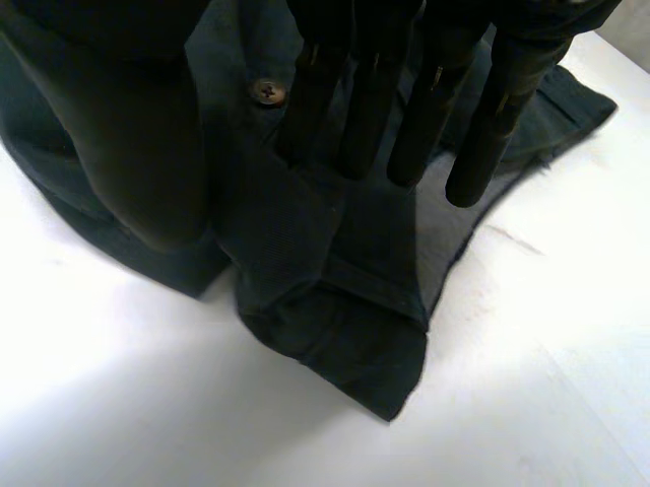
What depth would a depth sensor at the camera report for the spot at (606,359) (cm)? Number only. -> 19.4
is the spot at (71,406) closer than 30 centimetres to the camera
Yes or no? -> yes
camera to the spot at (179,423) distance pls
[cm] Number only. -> 12.9
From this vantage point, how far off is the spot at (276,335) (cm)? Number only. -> 14.4
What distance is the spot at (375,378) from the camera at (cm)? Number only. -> 14.6
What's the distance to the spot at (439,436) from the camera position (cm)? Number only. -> 14.5
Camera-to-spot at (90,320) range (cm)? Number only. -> 13.9
